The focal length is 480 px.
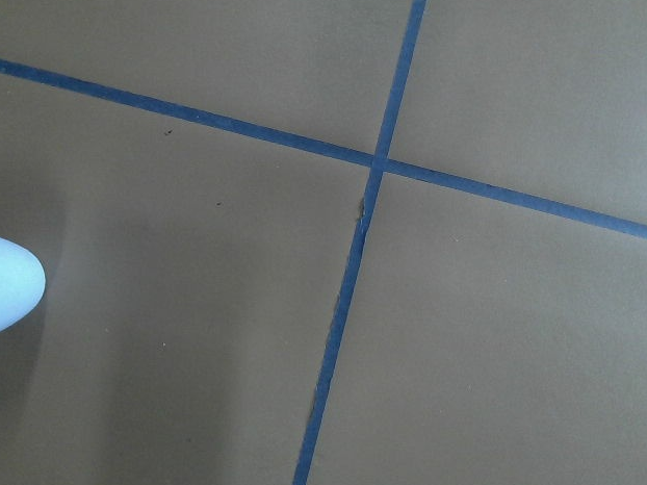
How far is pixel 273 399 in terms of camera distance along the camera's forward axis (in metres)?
0.363

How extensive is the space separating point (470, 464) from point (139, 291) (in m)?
0.284

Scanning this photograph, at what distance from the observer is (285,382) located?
0.364 meters

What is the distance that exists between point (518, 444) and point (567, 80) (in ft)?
0.946

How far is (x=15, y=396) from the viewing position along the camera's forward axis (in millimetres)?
353

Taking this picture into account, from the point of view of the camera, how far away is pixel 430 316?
0.371m

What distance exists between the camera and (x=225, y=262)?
36.2cm

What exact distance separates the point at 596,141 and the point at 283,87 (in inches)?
9.84

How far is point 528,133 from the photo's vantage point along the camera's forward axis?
376mm

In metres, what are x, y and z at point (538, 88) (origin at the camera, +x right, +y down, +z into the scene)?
(0.169, -0.121, 0.377)

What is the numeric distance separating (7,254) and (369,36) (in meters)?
0.298

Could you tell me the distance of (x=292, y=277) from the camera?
1.197ft

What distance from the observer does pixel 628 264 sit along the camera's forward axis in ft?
1.247

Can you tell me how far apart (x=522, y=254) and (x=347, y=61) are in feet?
0.662

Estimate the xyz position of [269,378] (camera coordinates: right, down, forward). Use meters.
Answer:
(-0.040, 0.102, 0.363)

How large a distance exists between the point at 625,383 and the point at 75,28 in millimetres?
504

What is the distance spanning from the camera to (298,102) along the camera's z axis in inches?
14.44

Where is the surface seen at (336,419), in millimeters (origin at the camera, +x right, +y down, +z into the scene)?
(10, 135, 366)
